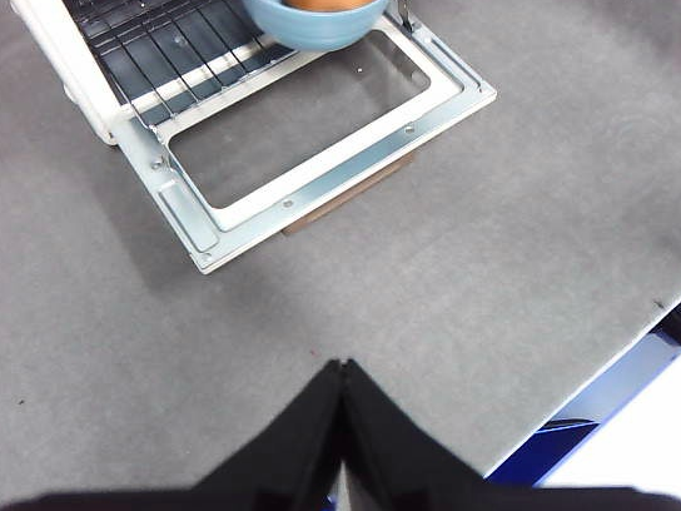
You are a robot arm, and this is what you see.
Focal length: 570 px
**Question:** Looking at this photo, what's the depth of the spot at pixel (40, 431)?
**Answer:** The depth of the spot at pixel (40, 431) is 42.1 cm.

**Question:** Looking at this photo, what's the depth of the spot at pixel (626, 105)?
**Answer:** The depth of the spot at pixel (626, 105) is 53.9 cm.

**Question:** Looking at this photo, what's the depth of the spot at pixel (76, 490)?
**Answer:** The depth of the spot at pixel (76, 490) is 40.3 cm.

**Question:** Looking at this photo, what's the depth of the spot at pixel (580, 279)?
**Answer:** The depth of the spot at pixel (580, 279) is 46.6 cm.

